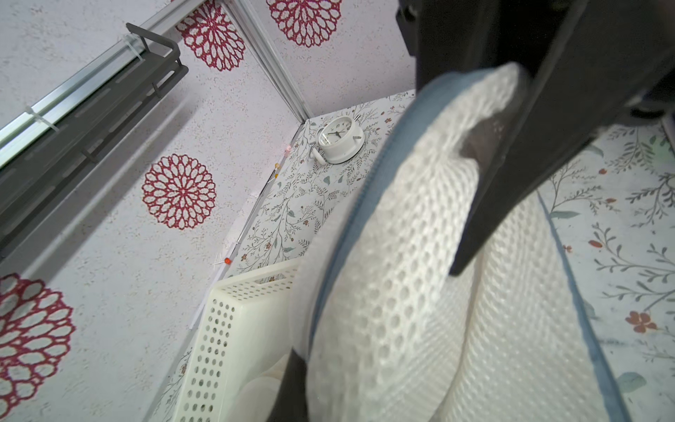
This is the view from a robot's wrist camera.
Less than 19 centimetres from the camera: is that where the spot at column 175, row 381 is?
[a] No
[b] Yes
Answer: a
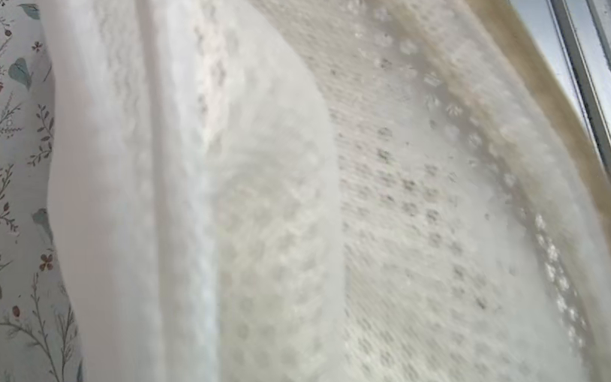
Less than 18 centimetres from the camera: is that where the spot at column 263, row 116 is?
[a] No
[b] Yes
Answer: b
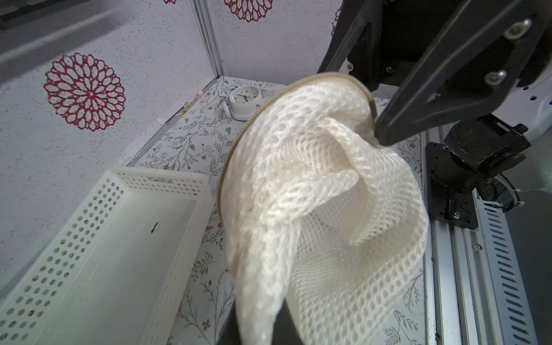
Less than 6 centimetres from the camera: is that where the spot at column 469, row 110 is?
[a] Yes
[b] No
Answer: b
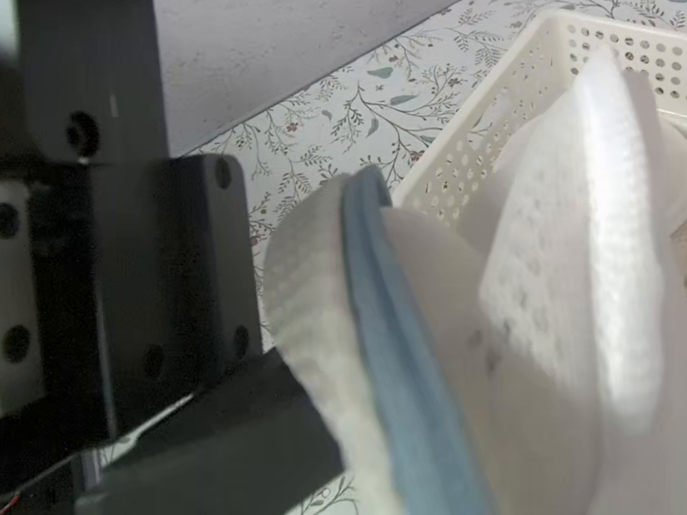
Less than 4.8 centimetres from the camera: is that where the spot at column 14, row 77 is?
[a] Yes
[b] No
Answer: b
